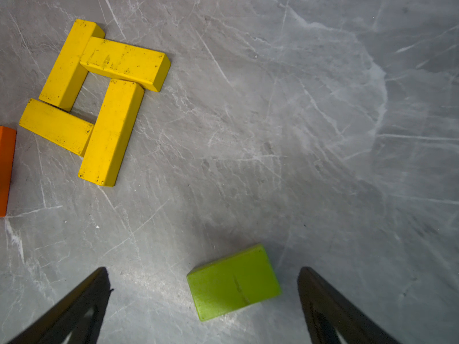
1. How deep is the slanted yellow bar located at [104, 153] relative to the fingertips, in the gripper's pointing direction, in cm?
9.4 cm
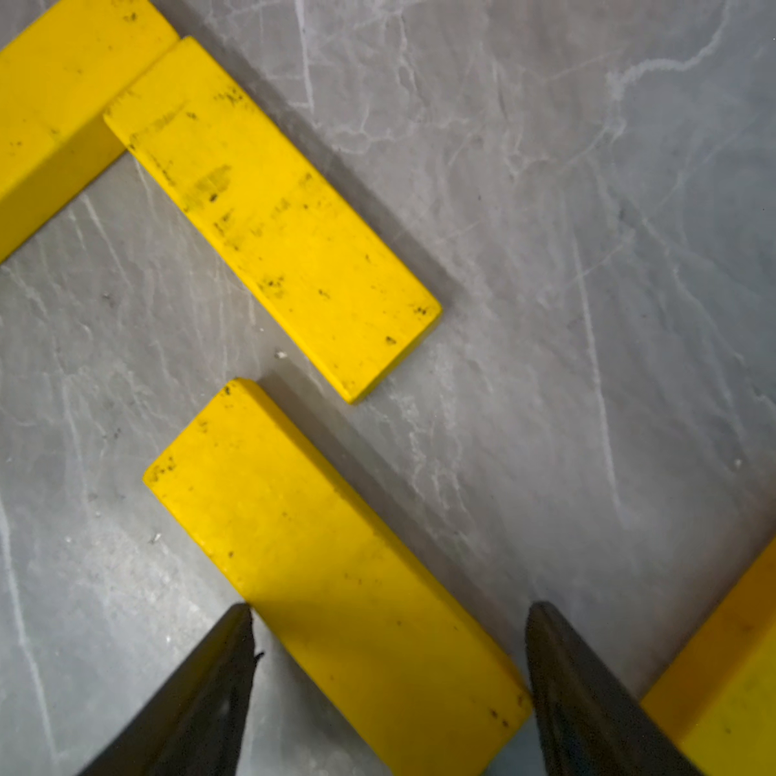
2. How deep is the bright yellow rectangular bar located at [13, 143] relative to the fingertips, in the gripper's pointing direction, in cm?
5.5 cm
